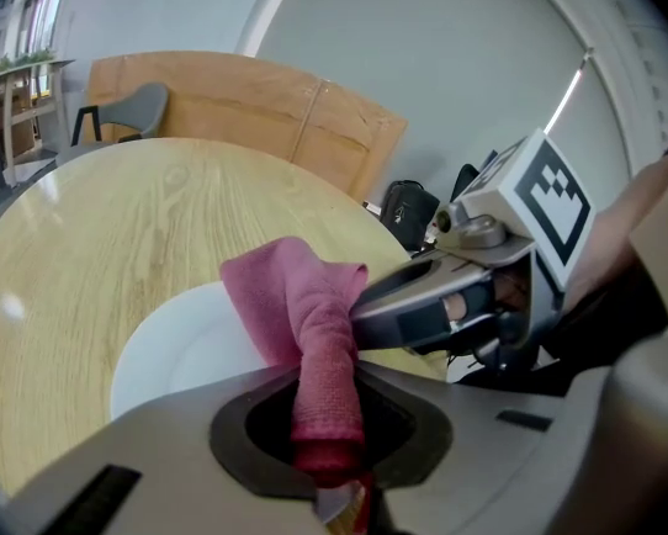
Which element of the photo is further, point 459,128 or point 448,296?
point 459,128

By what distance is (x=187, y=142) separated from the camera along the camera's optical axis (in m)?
0.271

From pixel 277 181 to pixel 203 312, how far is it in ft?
0.912

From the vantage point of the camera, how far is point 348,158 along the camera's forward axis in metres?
0.778

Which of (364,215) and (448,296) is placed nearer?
(448,296)

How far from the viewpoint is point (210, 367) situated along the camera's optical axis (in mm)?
89

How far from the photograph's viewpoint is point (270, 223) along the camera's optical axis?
21.6 cm

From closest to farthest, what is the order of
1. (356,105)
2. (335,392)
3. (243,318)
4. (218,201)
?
1. (335,392)
2. (243,318)
3. (218,201)
4. (356,105)

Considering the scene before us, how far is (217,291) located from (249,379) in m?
0.071

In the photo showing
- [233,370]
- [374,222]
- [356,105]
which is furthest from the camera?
[356,105]

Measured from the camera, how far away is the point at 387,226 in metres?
1.064

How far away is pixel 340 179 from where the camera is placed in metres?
0.841

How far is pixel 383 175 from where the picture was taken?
3.406 ft

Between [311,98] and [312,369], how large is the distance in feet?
3.055

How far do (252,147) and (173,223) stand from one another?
0.822 meters

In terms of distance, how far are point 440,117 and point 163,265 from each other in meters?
1.292

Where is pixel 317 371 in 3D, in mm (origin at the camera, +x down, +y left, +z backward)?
(48, 7, -78)

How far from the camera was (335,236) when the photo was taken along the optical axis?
26.6 cm

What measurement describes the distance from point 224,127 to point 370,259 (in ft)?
3.104

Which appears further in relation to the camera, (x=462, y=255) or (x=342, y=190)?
(x=342, y=190)

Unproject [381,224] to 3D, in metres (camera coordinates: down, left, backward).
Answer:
(-0.093, -0.105, -0.396)

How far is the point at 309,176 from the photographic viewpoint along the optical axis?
0.406 m

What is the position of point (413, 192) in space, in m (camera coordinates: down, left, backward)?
(-0.445, -0.479, -1.024)
